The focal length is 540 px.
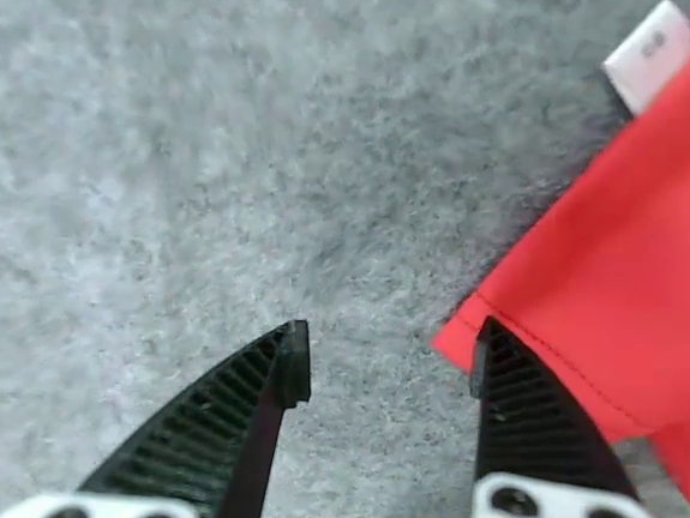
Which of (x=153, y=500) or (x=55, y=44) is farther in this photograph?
(x=55, y=44)

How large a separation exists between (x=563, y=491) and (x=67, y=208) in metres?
0.113

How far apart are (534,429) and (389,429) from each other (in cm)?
7.4

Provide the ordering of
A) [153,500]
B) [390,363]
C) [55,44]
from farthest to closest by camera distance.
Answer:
[390,363]
[55,44]
[153,500]

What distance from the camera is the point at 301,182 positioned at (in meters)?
0.121

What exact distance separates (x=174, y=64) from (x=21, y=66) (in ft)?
0.101

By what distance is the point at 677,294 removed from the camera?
0.123 m

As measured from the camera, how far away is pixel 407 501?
17.4 centimetres

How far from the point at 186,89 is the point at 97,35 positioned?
0.019m

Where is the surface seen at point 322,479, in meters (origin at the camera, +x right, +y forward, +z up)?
(-0.007, 0.168, -0.068)

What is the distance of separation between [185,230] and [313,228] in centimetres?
3.0

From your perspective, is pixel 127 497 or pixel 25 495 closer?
pixel 127 497

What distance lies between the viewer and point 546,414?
0.094 metres

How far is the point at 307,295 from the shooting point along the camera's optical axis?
0.135 meters

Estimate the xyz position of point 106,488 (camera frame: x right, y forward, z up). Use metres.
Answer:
(-0.034, 0.079, -0.033)

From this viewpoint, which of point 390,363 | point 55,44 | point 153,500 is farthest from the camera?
point 390,363

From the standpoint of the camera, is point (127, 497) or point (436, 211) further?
point (436, 211)

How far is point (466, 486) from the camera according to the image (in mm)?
171

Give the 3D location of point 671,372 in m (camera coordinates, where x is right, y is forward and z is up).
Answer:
(0.078, 0.131, -0.027)

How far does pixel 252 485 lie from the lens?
3.71 inches

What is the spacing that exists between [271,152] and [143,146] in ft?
0.089

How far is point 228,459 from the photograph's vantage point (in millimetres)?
86

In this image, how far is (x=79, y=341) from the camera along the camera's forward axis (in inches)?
5.51
